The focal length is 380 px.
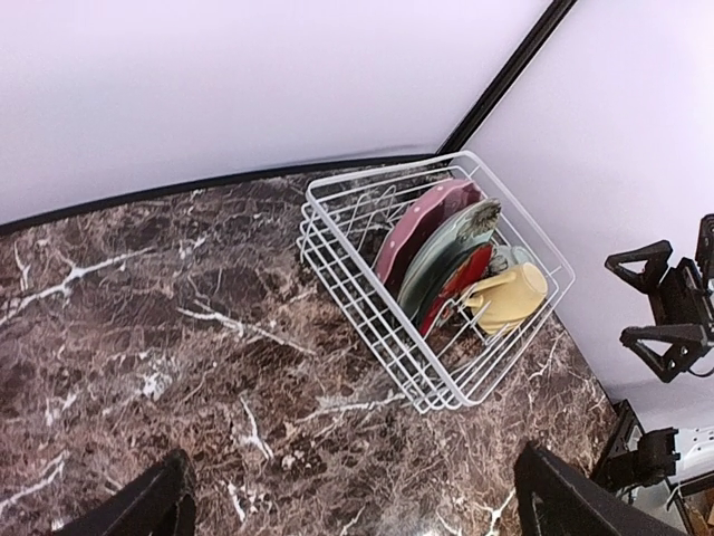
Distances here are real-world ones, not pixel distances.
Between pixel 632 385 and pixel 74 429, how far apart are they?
3.167 feet

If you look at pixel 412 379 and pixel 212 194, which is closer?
pixel 412 379

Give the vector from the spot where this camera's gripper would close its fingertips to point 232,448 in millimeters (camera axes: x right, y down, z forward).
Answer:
(-118, 125, 253)

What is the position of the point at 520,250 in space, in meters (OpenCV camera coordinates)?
(0.294, -0.032, 0.609)

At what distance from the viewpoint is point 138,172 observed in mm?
457

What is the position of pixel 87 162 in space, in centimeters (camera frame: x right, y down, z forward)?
(-32.4, -13.3, 38.9)

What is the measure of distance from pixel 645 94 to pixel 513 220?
41.0 cm

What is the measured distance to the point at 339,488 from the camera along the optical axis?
1.195 feet

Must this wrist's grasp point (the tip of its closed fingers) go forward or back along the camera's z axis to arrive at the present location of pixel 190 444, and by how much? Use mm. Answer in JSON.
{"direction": "forward", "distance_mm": 236}

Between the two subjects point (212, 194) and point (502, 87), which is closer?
point (212, 194)

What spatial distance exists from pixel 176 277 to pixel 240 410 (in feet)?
0.563

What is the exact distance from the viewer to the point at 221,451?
33.9 centimetres

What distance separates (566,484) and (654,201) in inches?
29.11

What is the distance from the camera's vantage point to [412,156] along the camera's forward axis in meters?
0.820

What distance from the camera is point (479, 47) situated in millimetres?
610

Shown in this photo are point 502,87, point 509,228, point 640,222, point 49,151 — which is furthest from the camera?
point 509,228

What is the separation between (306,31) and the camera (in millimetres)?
418

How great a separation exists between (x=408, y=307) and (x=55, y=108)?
45.7 cm

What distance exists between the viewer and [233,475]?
12.98 inches

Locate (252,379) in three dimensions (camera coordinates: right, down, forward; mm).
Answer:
(-103, 119, 396)

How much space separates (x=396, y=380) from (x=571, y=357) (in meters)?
0.439

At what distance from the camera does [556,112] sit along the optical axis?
2.184ft

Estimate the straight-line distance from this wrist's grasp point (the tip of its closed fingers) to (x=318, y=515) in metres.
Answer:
0.318

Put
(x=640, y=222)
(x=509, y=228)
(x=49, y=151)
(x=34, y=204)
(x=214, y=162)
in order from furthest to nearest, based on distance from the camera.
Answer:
1. (x=509, y=228)
2. (x=640, y=222)
3. (x=214, y=162)
4. (x=34, y=204)
5. (x=49, y=151)

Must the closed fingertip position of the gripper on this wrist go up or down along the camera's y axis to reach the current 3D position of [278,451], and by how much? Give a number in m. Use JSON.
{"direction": "down", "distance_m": 0.134}

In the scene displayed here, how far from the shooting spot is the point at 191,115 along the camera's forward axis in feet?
1.430

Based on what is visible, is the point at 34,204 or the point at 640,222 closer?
the point at 34,204
